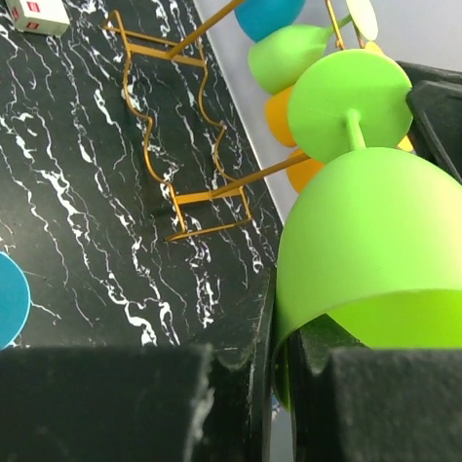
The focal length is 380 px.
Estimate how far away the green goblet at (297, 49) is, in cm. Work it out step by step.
Real size ≈ 12.6 cm
Endpoints: (254, 76), (332, 28)
Size in the image = √((332 - 254)² + (76 - 28)²) = 92 px
Distance = focal length × real size / size in the image = 380 × 12.6 / 92 = 52.0 cm
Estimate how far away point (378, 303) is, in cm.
15.0
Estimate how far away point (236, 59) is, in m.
0.789
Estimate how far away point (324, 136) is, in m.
0.235
